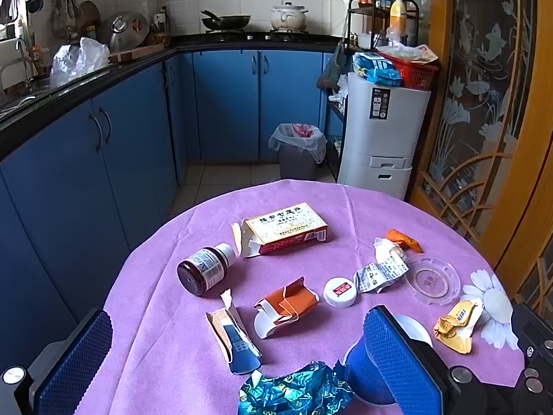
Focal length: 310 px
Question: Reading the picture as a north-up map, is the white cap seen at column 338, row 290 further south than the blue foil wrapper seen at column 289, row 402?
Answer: no

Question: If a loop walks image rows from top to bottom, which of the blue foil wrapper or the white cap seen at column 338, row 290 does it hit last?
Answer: the blue foil wrapper

